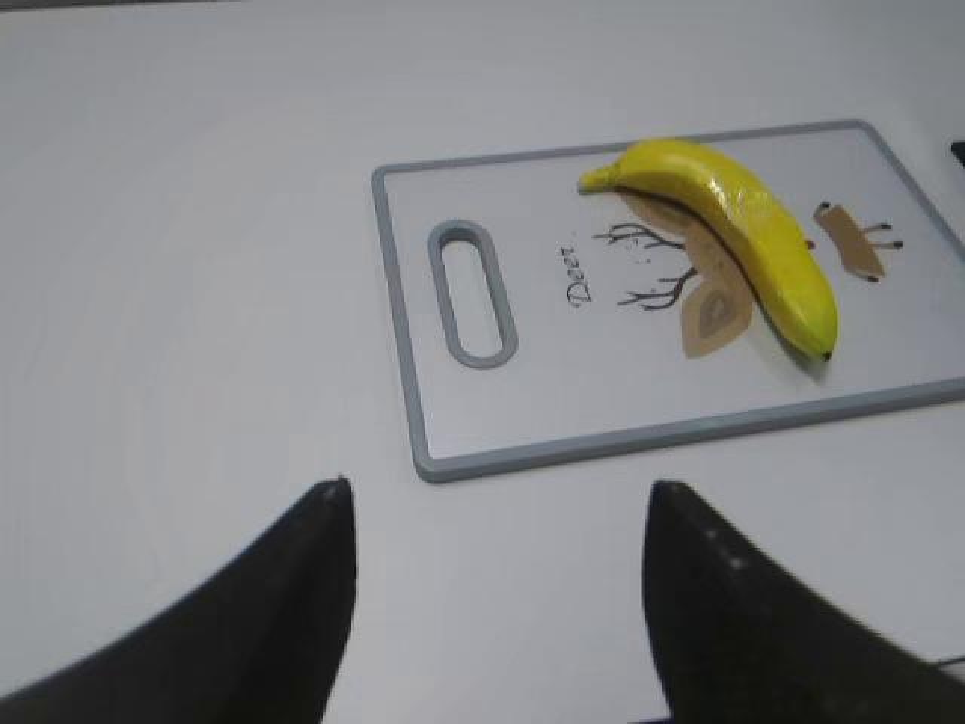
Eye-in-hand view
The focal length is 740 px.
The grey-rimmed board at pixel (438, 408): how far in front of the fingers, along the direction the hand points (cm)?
25.5
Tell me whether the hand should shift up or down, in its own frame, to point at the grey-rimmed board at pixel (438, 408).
down
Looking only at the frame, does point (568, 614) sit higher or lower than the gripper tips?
lower
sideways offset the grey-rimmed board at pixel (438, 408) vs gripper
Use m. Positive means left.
0.029
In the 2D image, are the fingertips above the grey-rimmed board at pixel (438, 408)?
no
